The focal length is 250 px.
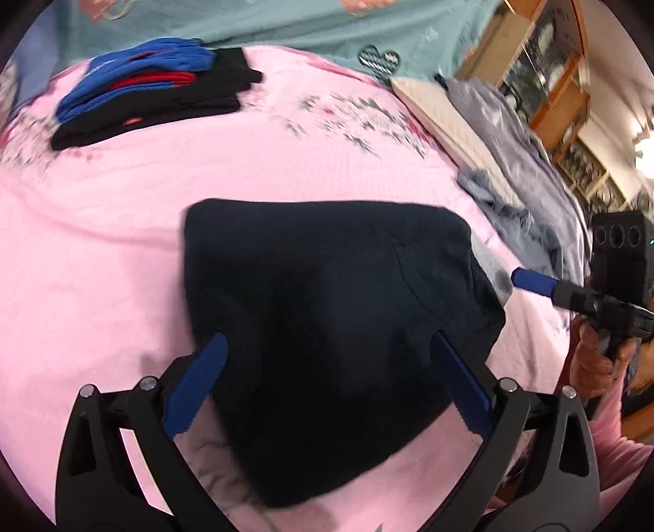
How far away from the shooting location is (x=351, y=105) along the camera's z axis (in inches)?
16.84

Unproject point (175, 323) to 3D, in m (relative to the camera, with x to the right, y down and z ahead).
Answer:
(-0.098, 0.041, 0.139)

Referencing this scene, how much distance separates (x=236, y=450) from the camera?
0.101 metres

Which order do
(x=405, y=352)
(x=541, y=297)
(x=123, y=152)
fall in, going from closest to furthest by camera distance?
(x=405, y=352), (x=123, y=152), (x=541, y=297)

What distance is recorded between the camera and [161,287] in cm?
14.8

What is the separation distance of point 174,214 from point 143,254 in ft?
0.150

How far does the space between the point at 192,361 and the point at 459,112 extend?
2.316 feet

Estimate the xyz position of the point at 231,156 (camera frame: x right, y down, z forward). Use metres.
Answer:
(-0.101, -0.112, 0.242)

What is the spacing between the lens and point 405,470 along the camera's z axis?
117mm

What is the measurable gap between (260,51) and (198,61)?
20.3 cm

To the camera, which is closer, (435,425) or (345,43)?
(435,425)

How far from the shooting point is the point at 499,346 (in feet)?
0.683

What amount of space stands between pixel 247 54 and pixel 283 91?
0.461 feet

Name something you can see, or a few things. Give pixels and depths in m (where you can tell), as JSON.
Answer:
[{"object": "pink bedspread", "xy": [122, 213], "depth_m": 0.162}, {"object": "teal printed sheet", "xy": [266, 20]}]

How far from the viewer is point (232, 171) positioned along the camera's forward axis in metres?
0.231

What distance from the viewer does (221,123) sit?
26.4 centimetres

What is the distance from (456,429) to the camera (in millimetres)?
143

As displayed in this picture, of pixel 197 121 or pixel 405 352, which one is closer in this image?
pixel 405 352
